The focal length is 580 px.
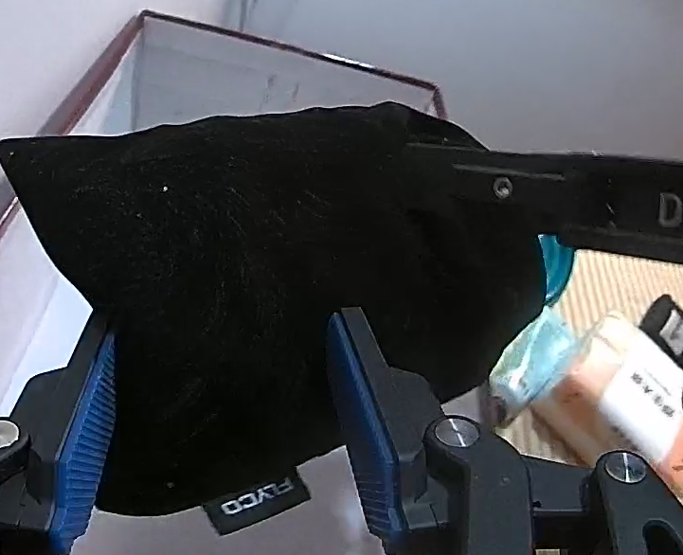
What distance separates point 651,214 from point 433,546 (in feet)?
0.216

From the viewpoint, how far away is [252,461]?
11.7 centimetres

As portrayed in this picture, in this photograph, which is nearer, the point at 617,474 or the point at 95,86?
the point at 617,474

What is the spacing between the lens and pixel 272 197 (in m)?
0.136

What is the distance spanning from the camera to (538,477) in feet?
0.270

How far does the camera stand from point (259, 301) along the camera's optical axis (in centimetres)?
12.3

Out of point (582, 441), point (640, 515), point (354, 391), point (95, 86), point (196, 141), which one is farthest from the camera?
point (582, 441)

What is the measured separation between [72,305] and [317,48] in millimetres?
578

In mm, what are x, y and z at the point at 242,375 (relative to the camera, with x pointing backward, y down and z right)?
(-117, 20, -20)

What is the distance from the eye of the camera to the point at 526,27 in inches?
27.82

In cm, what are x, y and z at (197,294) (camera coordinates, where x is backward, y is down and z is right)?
(-11.6, 0.4, -2.9)

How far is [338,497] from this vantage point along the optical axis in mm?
261

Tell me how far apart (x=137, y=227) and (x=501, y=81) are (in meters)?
0.753

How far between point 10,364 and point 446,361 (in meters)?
0.196

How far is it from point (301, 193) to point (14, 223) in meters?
0.126

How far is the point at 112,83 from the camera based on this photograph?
0.912 ft

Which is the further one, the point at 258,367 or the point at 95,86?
the point at 95,86

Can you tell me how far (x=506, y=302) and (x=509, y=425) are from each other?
184mm

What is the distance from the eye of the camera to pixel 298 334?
0.126 metres

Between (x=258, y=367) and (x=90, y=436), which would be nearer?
(x=90, y=436)

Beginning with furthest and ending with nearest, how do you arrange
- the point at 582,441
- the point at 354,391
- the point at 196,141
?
the point at 582,441, the point at 196,141, the point at 354,391

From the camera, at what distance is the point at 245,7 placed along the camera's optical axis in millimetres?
703

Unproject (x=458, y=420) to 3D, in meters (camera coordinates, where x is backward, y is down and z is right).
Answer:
(-0.089, 0.023, 0.019)
